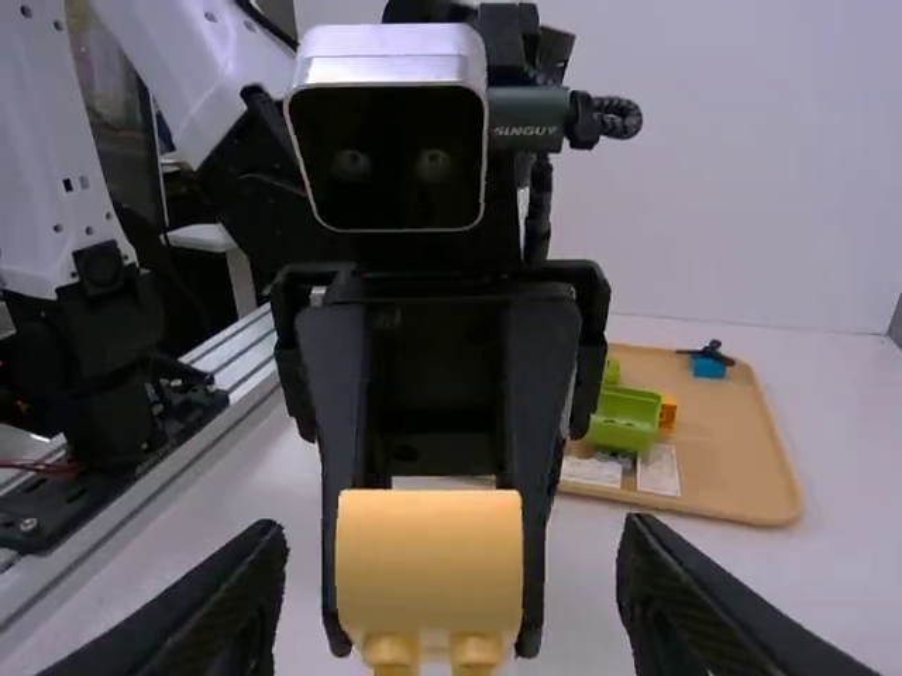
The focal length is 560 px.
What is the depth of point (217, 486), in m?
0.47
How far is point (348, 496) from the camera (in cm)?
9.7
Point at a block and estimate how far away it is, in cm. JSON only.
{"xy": [427, 561], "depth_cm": 9.0}
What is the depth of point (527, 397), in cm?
13.0
